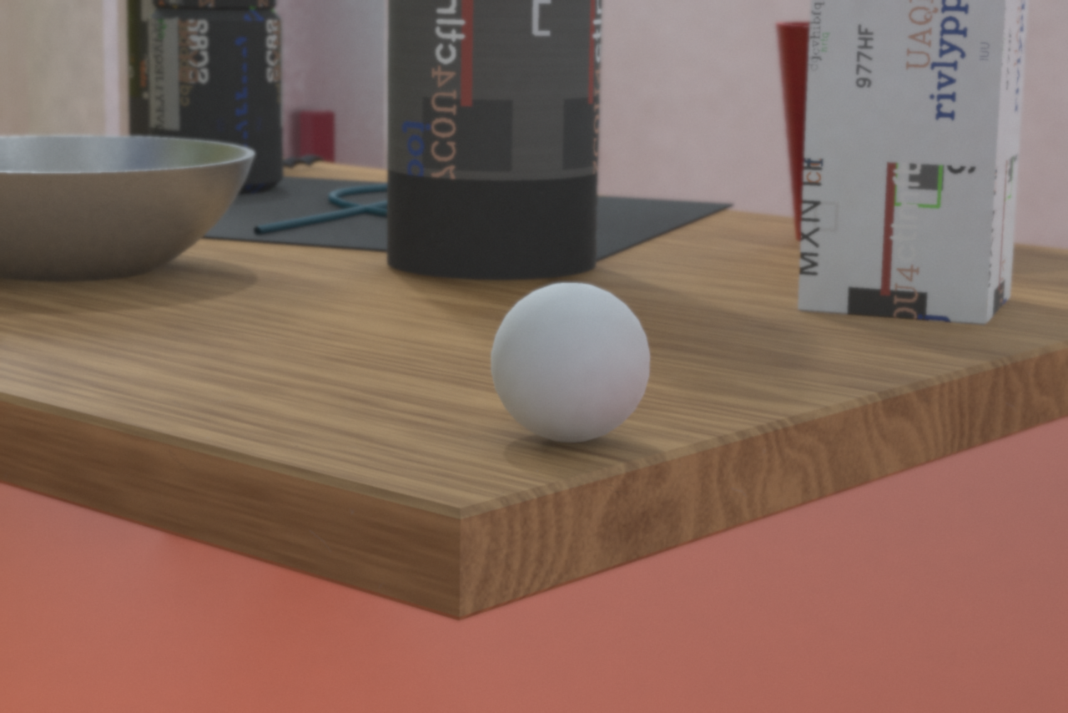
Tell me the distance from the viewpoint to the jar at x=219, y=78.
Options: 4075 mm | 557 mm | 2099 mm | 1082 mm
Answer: 1082 mm
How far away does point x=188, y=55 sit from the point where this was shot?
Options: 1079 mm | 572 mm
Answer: 1079 mm
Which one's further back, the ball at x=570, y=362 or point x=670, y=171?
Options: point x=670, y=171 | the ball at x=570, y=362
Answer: point x=670, y=171
